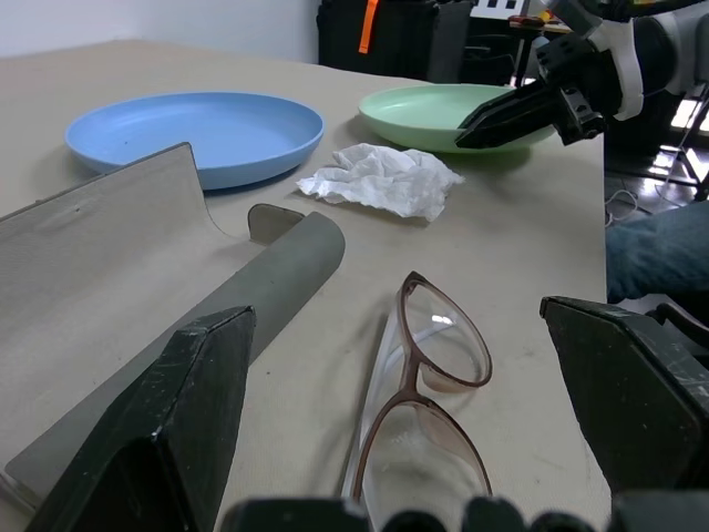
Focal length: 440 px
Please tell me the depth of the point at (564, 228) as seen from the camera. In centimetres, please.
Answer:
26.8 centimetres
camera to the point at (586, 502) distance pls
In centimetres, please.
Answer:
13.2 centimetres
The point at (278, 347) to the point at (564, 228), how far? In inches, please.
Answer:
7.6 inches
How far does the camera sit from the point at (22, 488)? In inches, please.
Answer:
4.2 inches
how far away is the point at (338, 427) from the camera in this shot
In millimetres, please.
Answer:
154 millimetres
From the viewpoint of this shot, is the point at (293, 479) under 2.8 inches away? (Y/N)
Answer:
N
